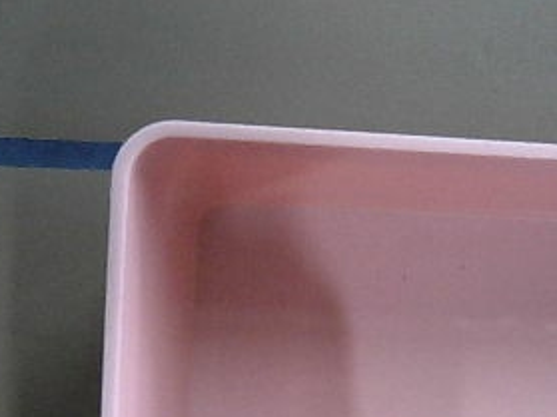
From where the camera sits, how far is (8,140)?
340 millimetres

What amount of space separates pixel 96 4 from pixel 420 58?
117 millimetres

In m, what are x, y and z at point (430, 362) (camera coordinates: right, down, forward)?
(0.055, 0.056, 0.330)

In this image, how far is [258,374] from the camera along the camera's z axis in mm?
330

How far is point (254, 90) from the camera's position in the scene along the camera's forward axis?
0.340 m

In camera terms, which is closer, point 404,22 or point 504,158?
point 504,158

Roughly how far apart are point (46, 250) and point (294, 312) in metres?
0.090

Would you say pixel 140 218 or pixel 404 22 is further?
pixel 404 22

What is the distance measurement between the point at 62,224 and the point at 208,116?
6.4cm

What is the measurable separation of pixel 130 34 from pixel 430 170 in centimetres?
13.5

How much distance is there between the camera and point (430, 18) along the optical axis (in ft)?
1.124

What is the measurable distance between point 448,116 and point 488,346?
85 millimetres

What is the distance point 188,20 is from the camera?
1.125ft

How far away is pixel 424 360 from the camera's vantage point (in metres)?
0.330

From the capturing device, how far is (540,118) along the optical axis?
33.9 cm

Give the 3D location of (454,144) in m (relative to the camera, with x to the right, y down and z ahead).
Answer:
(0.044, -0.016, 0.233)

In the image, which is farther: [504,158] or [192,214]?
[192,214]

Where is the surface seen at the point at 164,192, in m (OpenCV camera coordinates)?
(-0.033, -0.004, 0.276)

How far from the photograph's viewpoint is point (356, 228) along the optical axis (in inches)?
13.15

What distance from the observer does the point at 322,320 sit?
1.087ft

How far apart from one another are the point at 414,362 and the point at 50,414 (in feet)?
0.427
